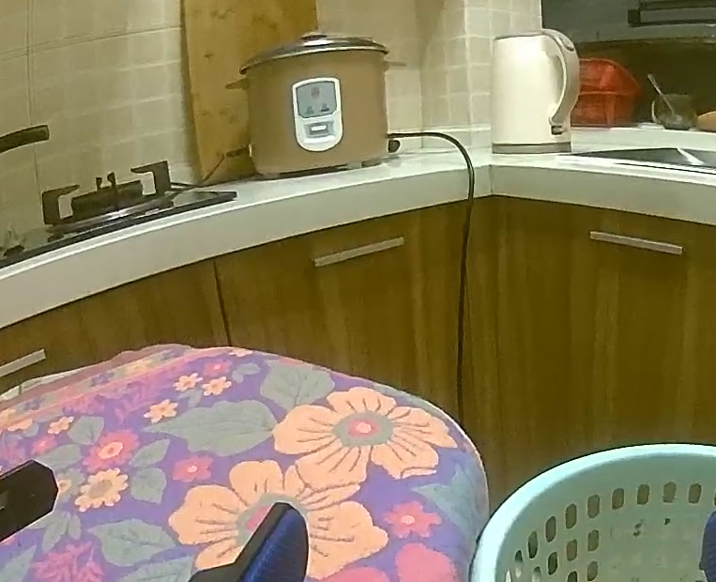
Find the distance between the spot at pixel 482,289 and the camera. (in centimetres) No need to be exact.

90 centimetres

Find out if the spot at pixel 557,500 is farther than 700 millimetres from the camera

no

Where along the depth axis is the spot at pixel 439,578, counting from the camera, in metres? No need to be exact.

0.23 metres

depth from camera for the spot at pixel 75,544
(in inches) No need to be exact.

11 inches

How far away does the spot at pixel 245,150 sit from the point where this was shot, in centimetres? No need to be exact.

109 centimetres

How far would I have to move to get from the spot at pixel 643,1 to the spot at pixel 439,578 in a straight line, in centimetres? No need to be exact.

141 centimetres

